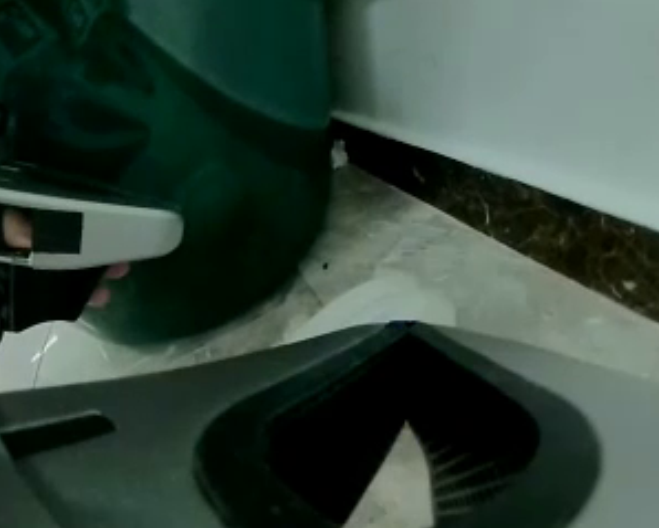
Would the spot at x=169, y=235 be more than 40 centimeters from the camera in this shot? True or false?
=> false
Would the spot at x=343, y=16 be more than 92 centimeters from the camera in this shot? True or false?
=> false
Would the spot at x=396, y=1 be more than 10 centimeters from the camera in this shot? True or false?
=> true
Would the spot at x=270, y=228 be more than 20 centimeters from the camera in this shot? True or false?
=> true
